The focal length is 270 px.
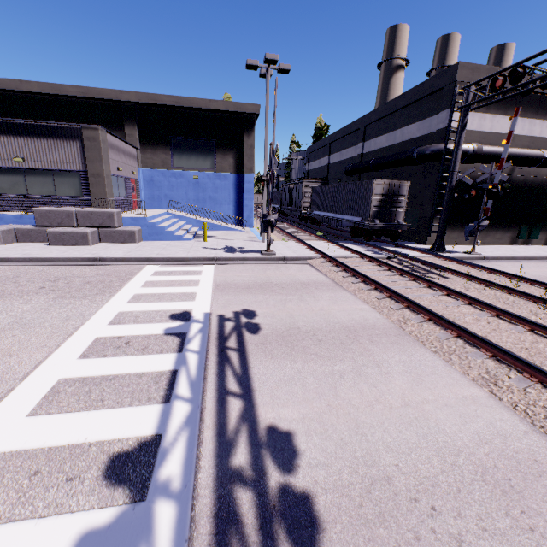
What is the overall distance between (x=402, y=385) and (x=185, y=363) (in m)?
3.89

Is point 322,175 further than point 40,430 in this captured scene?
Yes

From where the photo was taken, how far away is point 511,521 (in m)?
2.71

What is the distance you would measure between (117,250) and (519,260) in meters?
22.1

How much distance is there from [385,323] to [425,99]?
64.5ft

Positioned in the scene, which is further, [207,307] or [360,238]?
[360,238]

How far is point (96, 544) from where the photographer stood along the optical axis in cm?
241

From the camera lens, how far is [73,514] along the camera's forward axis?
263 centimetres

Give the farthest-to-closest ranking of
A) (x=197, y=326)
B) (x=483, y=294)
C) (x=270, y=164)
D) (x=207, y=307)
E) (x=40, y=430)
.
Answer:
(x=270, y=164) > (x=483, y=294) > (x=207, y=307) > (x=197, y=326) > (x=40, y=430)

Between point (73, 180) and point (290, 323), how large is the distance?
17.4m

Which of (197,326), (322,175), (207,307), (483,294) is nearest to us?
(197,326)

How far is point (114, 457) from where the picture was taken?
3.21 m

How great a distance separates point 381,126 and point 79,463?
1129 inches

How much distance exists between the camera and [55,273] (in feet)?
33.6

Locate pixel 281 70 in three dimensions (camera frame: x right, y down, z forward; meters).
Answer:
(0.45, -11.37, 15.32)

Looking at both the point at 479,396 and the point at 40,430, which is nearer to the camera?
the point at 40,430

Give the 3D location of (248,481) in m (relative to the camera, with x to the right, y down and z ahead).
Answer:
(-0.28, 2.28, 3.00)

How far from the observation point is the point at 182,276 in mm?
10508

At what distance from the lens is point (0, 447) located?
129 inches

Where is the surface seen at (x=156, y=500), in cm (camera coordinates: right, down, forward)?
(-119, 231, 278)

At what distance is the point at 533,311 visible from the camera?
8.10m

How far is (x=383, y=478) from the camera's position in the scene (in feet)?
10.2

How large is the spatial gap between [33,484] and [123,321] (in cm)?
403
